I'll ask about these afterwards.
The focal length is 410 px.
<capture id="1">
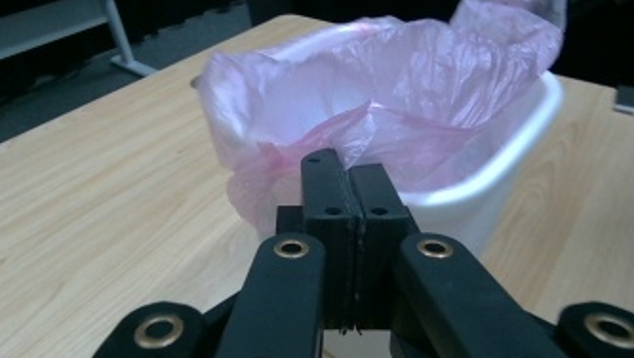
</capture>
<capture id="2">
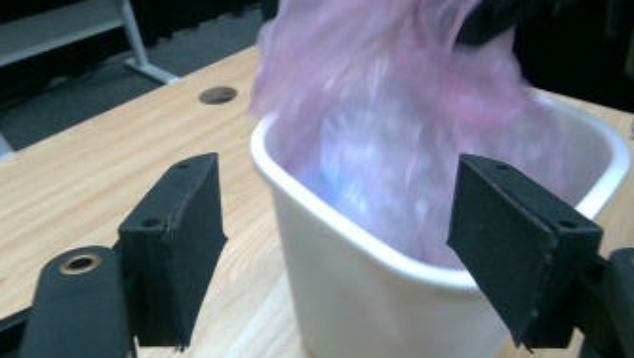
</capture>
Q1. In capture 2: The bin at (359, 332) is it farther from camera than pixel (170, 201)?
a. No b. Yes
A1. b

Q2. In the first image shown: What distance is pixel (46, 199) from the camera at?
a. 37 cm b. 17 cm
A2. a

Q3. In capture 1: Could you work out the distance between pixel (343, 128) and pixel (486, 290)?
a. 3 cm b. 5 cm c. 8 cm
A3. c

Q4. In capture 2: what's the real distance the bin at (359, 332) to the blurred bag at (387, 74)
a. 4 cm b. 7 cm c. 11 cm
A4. c

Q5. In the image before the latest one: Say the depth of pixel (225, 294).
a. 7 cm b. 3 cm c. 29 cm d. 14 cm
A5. c

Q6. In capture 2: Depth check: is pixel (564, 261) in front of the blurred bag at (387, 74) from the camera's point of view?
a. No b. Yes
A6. b

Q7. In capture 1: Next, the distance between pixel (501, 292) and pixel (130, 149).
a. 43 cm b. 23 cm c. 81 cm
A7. a

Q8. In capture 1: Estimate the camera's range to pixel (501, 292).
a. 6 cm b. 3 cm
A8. a

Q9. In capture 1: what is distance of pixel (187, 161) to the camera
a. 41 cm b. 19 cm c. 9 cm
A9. a

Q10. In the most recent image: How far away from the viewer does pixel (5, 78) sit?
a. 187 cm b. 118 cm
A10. a

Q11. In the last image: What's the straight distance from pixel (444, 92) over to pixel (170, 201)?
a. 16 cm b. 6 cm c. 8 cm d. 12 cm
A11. d

